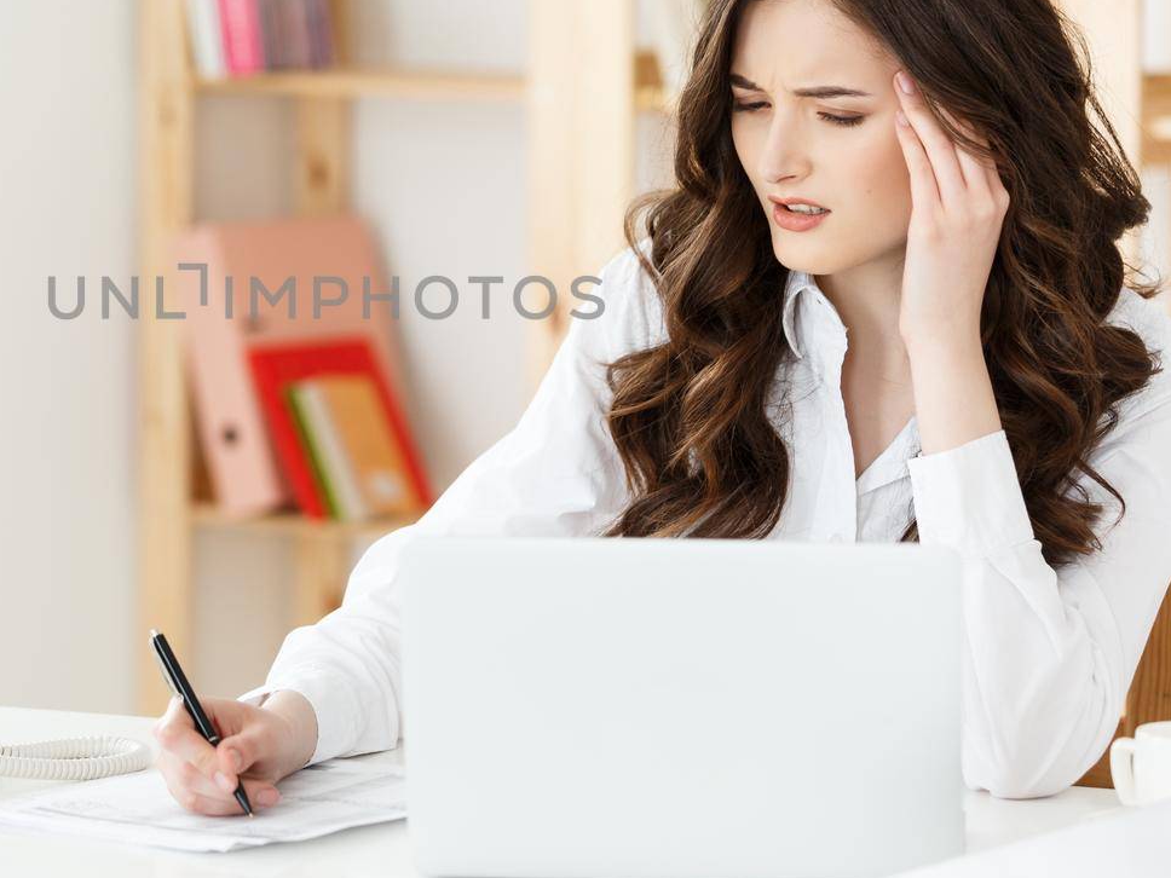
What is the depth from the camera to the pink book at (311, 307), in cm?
668.2
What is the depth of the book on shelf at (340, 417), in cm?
666.3
